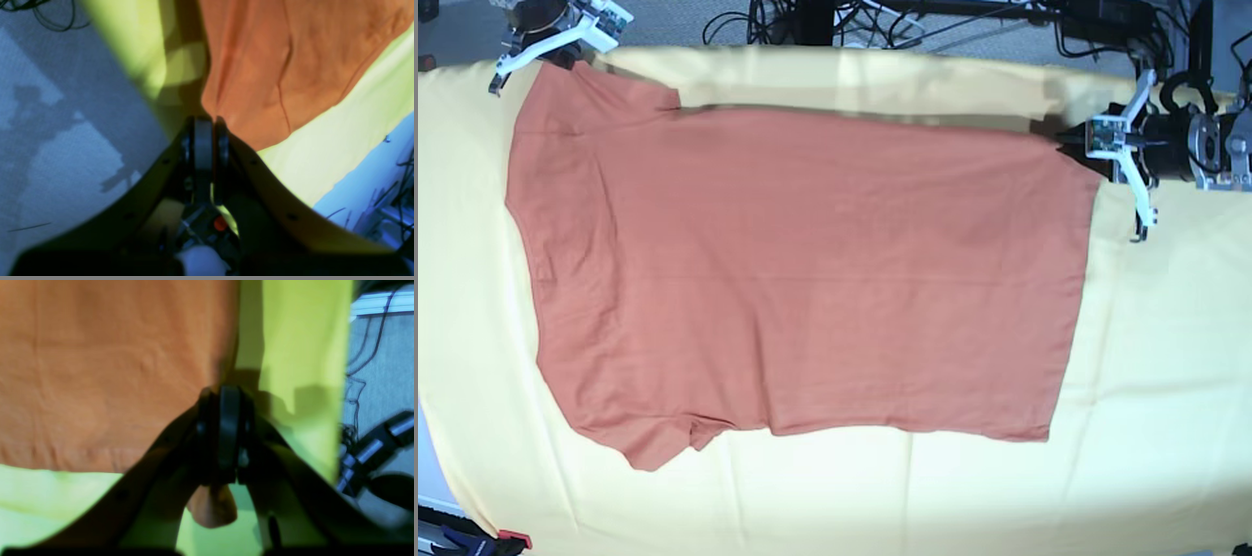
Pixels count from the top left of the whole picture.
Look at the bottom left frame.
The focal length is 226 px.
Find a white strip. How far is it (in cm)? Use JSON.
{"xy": [404, 302], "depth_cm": 73.4}
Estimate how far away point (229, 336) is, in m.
0.147
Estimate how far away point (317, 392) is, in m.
0.159
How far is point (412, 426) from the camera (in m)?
0.747
